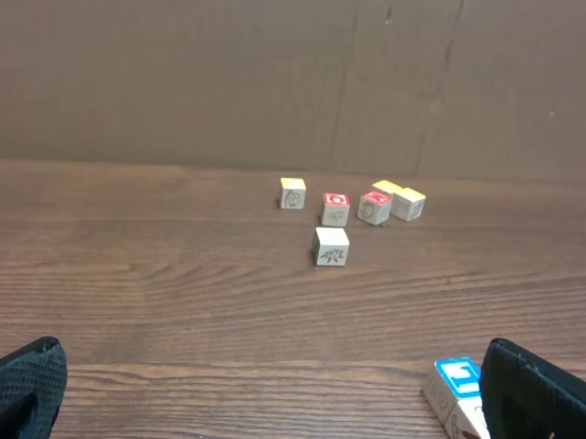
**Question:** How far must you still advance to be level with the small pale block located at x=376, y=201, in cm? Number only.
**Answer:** 37.8

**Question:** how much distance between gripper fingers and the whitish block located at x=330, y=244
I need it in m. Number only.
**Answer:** 0.308

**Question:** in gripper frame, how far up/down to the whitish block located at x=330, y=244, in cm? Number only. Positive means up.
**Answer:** -12.4

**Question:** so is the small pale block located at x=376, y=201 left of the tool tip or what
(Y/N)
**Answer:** N

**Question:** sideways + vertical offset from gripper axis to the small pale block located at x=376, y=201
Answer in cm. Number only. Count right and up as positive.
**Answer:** (13.4, -12.2)

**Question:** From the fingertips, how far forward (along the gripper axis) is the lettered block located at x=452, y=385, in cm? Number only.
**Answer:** 11.6

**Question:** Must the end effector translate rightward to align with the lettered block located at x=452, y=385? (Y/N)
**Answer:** Y

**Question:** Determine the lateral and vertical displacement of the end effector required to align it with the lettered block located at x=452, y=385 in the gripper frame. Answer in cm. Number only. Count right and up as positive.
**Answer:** (12.3, -14.1)

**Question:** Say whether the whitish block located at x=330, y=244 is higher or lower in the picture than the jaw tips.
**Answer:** higher

